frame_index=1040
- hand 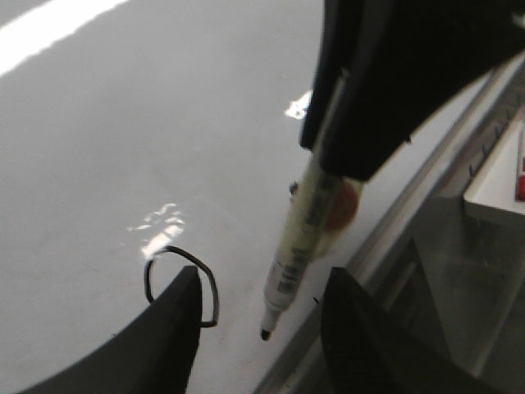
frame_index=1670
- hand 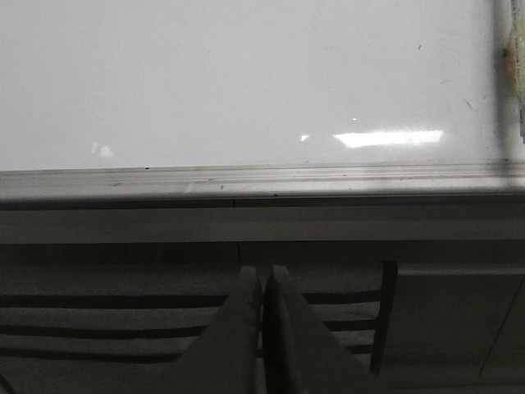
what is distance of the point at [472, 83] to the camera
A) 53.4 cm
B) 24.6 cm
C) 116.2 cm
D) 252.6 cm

B)

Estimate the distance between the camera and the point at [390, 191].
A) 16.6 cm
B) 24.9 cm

B)

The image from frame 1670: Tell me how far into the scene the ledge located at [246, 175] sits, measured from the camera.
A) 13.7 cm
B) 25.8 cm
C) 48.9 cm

B)

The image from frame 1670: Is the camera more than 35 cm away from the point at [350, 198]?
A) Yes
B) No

B)

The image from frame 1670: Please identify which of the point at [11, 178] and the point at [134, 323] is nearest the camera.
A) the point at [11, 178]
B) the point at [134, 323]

A)

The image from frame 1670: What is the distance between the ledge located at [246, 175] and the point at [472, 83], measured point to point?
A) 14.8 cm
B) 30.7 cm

A)

